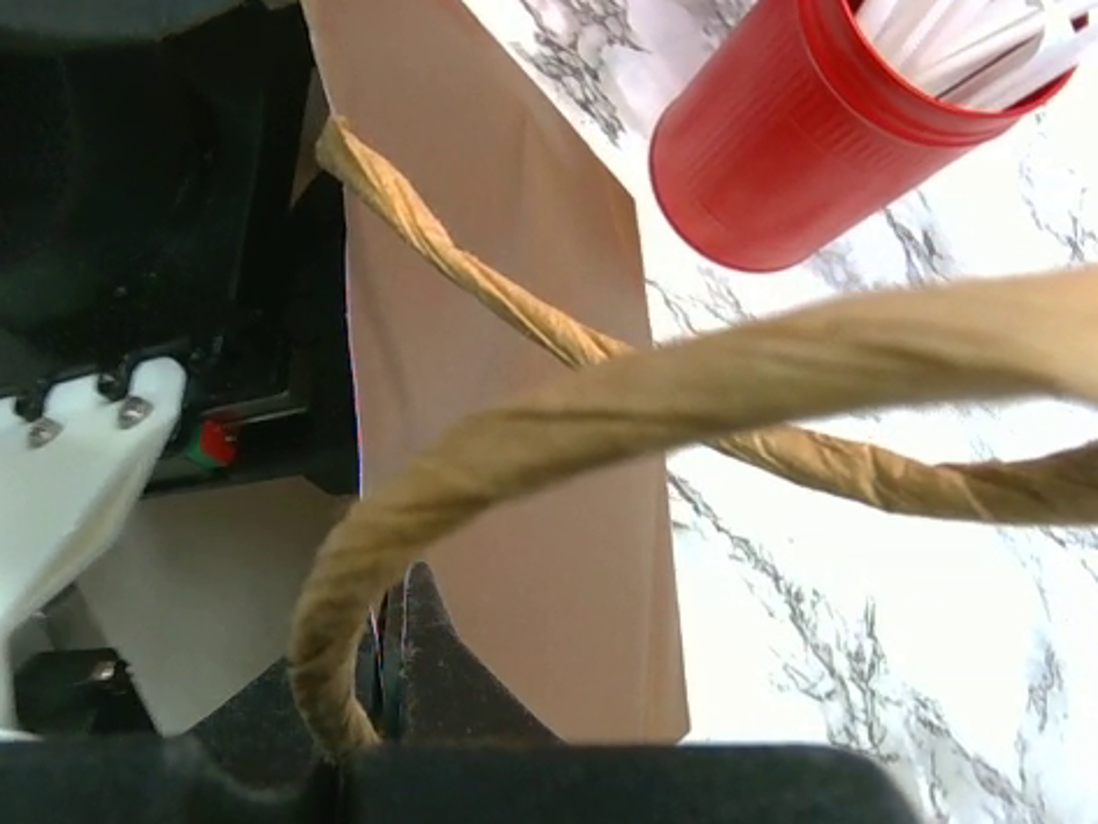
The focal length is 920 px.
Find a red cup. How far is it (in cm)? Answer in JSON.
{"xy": [797, 133], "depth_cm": 35.7}
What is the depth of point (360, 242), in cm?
14.9
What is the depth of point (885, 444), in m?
0.458
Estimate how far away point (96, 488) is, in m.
0.141
